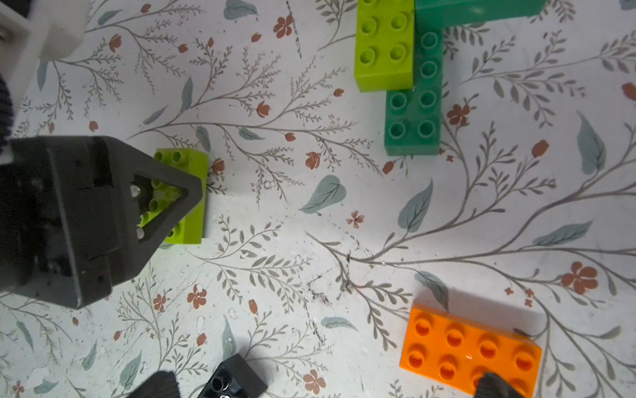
Of the spot at pixel x=107, y=65 and the spot at pixel x=305, y=141, which has the smaller depth?
The spot at pixel x=305, y=141

Roughly how far is the spot at pixel x=358, y=286 from the spot at pixel x=107, y=65 in the actual scene?
299 mm

Work out how far the spot at pixel x=628, y=60 is from the camera's viewpoint.
168 mm

Say which is more distant from the camera: the spot at pixel x=419, y=254 or the spot at pixel x=240, y=180.
The spot at pixel x=240, y=180

How far off is the spot at pixel x=419, y=254 from the spot at pixel x=628, y=60?
150 mm

